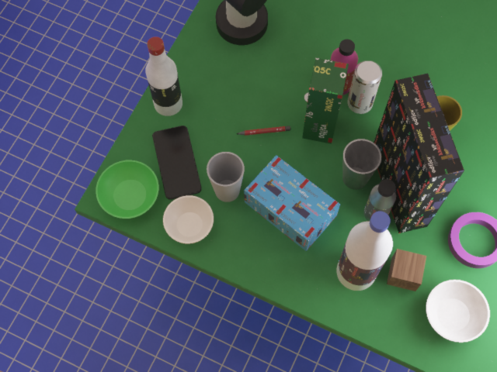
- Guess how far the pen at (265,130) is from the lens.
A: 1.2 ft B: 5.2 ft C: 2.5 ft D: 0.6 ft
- B
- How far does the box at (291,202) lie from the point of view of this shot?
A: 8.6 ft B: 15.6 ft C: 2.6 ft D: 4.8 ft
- D
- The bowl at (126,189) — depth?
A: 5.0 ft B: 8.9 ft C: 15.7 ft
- A
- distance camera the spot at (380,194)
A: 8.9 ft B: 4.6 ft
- B
